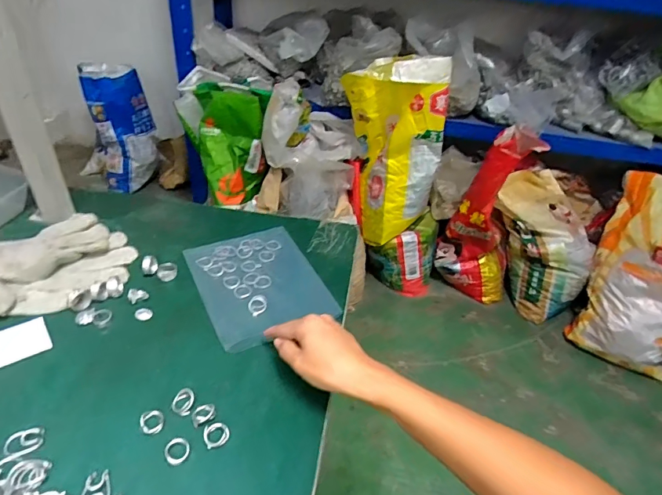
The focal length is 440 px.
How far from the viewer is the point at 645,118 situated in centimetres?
167.0

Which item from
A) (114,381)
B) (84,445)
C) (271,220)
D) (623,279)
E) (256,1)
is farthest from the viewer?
(256,1)

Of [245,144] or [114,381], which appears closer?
[114,381]

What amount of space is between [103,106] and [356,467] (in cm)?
170.6

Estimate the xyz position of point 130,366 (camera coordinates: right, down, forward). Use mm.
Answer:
(-212, 127, 466)

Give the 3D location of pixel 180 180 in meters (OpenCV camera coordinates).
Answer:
(-0.687, -0.305, 1.999)

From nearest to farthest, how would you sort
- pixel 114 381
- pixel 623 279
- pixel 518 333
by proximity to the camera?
pixel 114 381 < pixel 623 279 < pixel 518 333

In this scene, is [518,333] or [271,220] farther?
[518,333]

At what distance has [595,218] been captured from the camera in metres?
1.836

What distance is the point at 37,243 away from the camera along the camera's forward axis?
58.1 cm

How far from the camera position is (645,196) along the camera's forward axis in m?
1.569

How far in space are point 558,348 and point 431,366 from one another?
486 millimetres

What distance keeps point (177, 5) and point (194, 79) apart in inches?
9.92

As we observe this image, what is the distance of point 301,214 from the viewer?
1.494 meters

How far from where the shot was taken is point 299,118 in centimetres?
140.8

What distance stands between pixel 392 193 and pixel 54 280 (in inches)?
44.92

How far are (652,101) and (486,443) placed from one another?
1888mm

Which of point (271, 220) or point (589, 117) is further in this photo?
point (589, 117)

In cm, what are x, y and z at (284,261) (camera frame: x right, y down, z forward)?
(-6.5, 1.9, 61.1)

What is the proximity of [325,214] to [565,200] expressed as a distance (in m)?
0.991

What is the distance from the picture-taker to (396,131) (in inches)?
56.55

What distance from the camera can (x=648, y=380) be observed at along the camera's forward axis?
1454 mm

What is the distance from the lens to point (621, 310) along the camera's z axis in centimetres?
142.4
